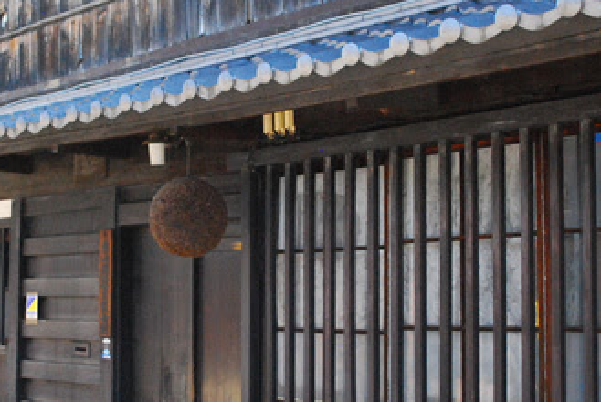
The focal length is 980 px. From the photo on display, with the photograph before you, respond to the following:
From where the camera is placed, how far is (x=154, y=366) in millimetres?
8921

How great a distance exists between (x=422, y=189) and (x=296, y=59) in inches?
56.1

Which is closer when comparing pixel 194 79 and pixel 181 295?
pixel 194 79

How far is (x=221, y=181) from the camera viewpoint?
26.4 feet

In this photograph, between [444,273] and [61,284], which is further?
[61,284]

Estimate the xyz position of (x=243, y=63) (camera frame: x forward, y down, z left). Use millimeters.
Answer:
(6326, -889, 370)

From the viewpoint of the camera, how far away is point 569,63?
5832 millimetres

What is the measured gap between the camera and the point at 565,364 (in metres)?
5.87

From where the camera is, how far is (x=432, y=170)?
6.65 m

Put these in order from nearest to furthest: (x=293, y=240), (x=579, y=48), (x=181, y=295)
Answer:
(x=579, y=48) → (x=293, y=240) → (x=181, y=295)

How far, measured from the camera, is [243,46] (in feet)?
26.2

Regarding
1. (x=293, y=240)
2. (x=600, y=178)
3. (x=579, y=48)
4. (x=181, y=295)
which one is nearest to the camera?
(x=579, y=48)

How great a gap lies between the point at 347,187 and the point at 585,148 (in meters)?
1.74

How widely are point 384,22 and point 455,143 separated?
904mm

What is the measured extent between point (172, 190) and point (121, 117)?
2.60 feet

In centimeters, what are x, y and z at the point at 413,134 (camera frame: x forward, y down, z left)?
(660, -44, -74)

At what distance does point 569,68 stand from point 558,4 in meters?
1.48

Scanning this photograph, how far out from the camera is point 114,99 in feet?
22.2

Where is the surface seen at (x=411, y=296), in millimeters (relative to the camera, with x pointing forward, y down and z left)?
(6682, 643, -736)

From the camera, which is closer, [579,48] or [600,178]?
[579,48]

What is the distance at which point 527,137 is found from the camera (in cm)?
606

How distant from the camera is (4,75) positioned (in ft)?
35.8

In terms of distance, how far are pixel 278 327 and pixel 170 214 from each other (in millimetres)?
1193
